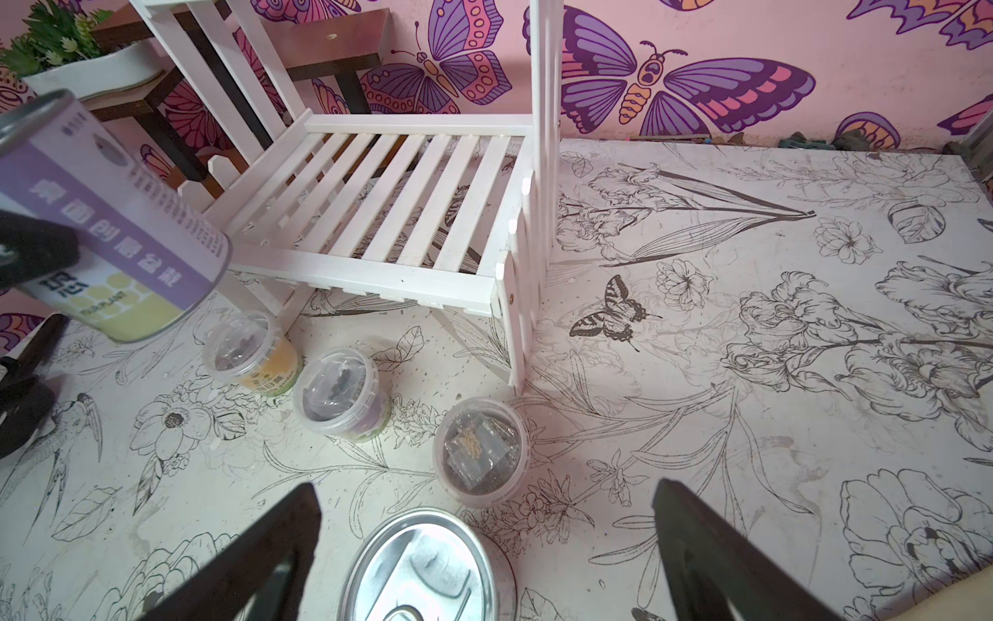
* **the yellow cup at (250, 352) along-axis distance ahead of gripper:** 215 mm.
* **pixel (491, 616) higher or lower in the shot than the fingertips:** Lower.
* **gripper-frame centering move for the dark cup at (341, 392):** 125 mm to the left, 104 mm down.
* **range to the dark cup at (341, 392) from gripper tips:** 235 mm.
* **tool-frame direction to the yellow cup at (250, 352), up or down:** Down.
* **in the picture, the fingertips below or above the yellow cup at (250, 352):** Below.
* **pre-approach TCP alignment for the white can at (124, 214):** 160 mm to the left, 53 mm up.
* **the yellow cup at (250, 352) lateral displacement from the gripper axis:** 229 mm to the left.
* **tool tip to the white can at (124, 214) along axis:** 88 mm.
